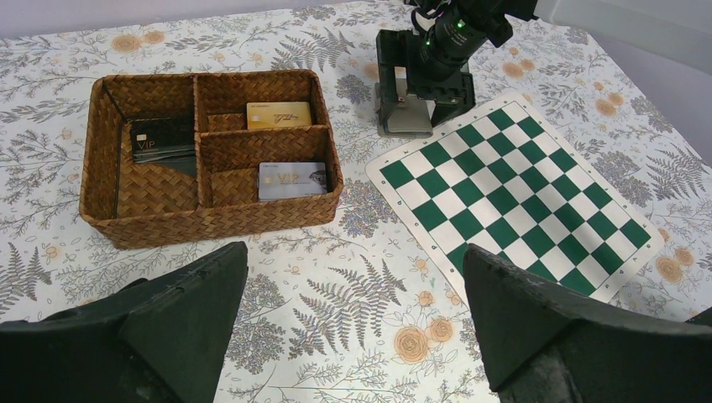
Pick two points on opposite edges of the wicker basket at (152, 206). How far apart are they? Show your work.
Actual size ≈ 20.4 cm
Edge pixels: (206, 74), (212, 238)
Size in the image = √((212 − 206)² + (238 − 74)²) = 164 px
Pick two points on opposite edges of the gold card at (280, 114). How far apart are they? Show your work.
Actual size ≈ 8.5 cm
Edge pixels: (247, 115), (310, 114)
Size in the image = √((310 − 247)² + (115 − 114)²) = 63 px
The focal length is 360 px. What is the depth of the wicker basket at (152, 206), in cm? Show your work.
Depth = focal length × actual size ÷ size in the image = 360 × 20.4 ÷ 164 = 44.8 cm
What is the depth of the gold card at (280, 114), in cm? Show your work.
Depth = focal length × actual size ÷ size in the image = 360 × 8.5 ÷ 63 = 48.6 cm
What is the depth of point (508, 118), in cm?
59.9
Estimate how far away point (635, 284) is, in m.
0.494
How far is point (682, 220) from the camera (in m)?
0.561
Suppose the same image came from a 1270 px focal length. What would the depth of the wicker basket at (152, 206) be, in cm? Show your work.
Depth = focal length × actual size ÷ size in the image = 1270 × 20.4 ÷ 164 = 158.0 cm
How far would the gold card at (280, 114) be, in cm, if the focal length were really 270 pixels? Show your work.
Depth = focal length × actual size ÷ size in the image = 270 × 8.5 ÷ 63 = 36.4 cm
